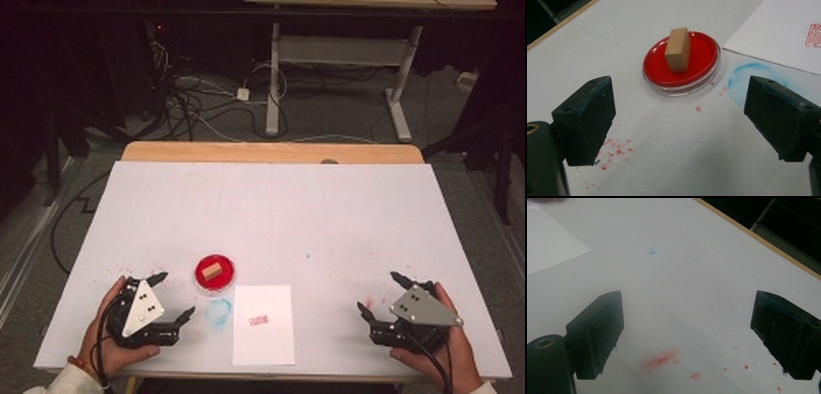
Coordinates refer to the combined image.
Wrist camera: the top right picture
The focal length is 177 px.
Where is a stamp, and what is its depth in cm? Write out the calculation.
Position in the image: (678, 49)
Opposite edges: (677, 28), (677, 72)
Size in the image = 72 - 28 = 44 px
Actual size: about 4.0 cm
Distance from the camera = focal length * actual size / size in the image = 177 * 4.0 / 44 = 16.1 cm
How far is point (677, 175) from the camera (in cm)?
12.4
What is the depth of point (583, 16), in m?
0.364
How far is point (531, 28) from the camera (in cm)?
139.1
